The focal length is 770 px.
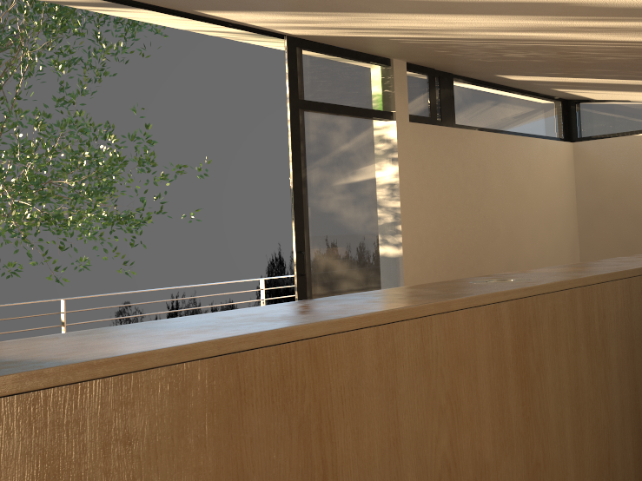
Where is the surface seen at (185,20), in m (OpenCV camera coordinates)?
(-0.88, -1.43, 5.07)

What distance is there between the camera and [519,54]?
514 centimetres

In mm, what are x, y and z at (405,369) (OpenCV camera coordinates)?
(135, 206, 1234)

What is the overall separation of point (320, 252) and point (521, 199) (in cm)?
272

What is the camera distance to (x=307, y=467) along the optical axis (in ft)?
3.56

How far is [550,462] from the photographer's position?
1.54 meters

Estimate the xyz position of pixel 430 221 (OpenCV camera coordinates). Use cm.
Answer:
(90, -15, 626)

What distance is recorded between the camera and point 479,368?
1.38 m

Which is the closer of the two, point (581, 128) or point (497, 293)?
point (497, 293)

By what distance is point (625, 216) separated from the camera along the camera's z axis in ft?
25.2

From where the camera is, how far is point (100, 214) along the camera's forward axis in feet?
27.3

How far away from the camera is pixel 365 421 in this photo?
117cm

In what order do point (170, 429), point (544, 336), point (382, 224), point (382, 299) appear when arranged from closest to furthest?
point (170, 429) < point (382, 299) < point (544, 336) < point (382, 224)

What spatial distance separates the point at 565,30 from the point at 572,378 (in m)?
2.99

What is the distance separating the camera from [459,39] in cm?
474

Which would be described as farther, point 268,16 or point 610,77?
point 610,77

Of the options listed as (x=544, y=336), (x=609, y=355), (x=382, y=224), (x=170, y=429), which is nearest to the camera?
(x=170, y=429)

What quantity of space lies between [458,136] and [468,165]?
0.28m

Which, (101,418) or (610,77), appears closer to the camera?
(101,418)

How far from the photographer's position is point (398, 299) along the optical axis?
4.59 ft

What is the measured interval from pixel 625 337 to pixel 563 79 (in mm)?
5010

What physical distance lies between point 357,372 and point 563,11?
9.81ft

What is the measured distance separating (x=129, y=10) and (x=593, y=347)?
13.3ft
